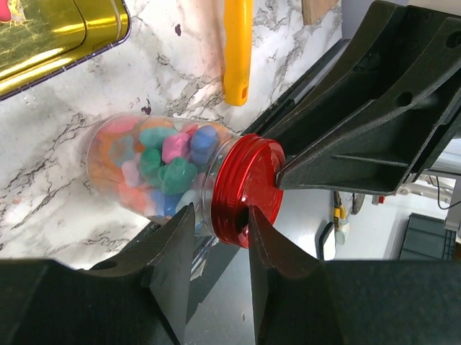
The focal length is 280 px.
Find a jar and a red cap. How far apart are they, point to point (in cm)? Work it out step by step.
Jar: pixel (154, 164), depth ≈ 16.1 cm
Red cap: pixel (245, 180), depth ≈ 13.7 cm
Gap across the image ≈ 5.2 cm
Depth gap = 16.1 − 13.7 = 2.4 cm
Distance = √(gap across the image² + depth gap²) = √(5.2² + 2.4²) = 5.7 cm
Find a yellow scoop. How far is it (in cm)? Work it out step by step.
Location: (238, 10)
Edge pixels: (225, 52), (251, 52)
Apparent size = 251 − 225 = 26 px
Real size ≈ 2.6 cm
Depth = focal length × real size ÷ apparent size = 280 × 2.6 ÷ 26 = 28.0 cm
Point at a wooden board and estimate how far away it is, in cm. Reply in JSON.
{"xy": [310, 11], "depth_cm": 43.0}
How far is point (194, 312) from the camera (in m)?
0.351
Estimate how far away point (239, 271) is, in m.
0.424
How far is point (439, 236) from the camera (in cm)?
251.7
